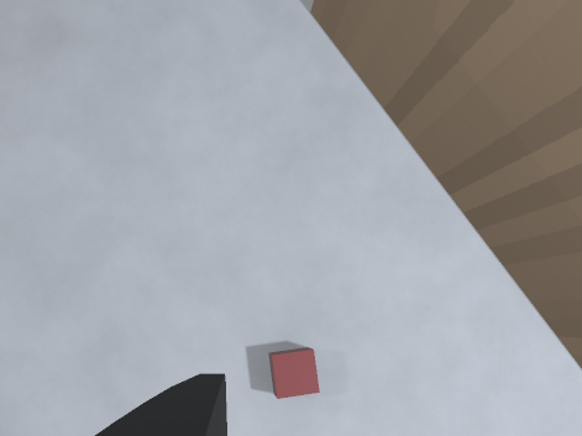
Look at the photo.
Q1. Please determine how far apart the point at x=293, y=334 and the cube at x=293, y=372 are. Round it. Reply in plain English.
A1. My estimate is 4 centimeters.

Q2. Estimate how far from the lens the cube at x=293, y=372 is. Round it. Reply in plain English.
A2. It's about 41 centimeters away.

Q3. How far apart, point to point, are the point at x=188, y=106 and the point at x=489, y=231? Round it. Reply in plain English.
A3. Around 90 centimeters.

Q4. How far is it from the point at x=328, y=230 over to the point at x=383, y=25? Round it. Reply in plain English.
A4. I get 72 centimeters.

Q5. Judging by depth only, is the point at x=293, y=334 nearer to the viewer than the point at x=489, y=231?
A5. Yes

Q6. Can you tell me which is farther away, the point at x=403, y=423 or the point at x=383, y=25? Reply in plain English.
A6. The point at x=383, y=25 is further away.

